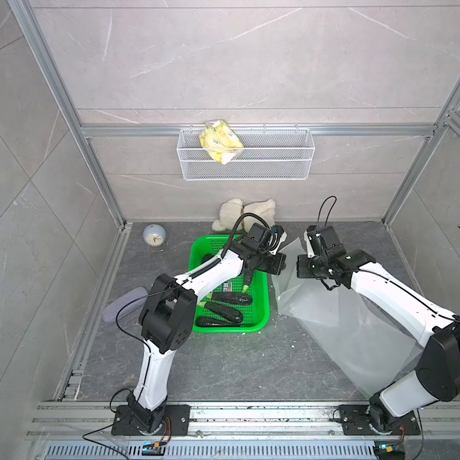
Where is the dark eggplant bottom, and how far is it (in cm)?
(201, 321), 89.6 cm
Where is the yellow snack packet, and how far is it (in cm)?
(217, 137), 88.0 cm
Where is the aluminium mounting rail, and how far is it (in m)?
(56, 421), 0.763 m
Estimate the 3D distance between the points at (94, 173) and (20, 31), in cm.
43.3
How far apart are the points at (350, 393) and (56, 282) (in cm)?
92.5
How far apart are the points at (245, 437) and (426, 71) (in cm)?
114.8
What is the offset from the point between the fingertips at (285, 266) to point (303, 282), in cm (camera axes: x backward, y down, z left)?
8.0, 4.2, -3.9
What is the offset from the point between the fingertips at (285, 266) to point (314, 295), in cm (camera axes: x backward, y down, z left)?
-5.5, 10.6, -11.0
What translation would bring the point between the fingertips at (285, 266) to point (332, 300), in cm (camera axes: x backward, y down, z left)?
-5.1, 12.2, -17.0
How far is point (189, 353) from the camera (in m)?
0.87
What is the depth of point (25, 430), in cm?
73.6
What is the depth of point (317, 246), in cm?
67.8
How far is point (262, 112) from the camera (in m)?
0.90
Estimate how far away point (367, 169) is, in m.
1.07
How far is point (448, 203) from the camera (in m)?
0.93
